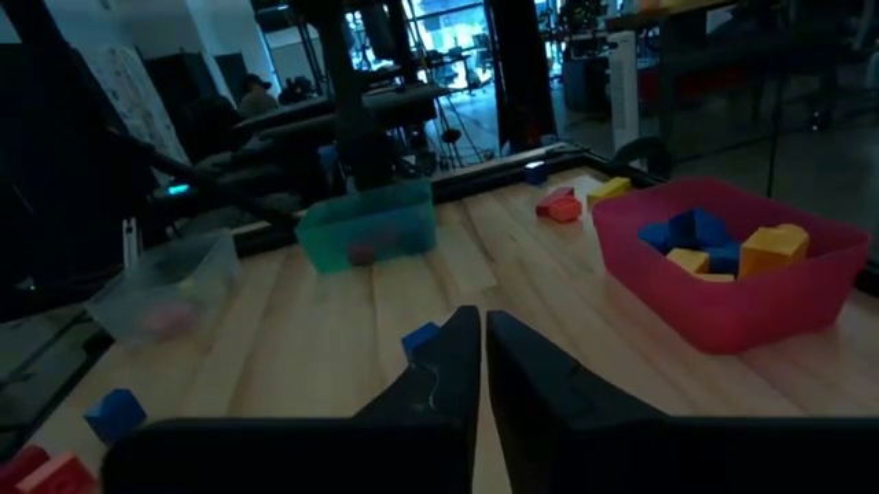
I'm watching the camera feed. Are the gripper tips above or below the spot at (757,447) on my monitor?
above
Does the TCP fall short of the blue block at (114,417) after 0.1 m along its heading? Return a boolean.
true
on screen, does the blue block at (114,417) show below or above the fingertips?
below
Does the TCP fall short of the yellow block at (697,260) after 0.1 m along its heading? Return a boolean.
true
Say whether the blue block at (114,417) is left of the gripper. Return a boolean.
true
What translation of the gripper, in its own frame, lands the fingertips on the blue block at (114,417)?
left 0.290 m; down 0.210 m; forward 0.206 m
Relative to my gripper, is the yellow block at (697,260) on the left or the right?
right
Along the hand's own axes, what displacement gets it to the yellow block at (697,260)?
right 0.204 m; down 0.085 m; forward 0.255 m
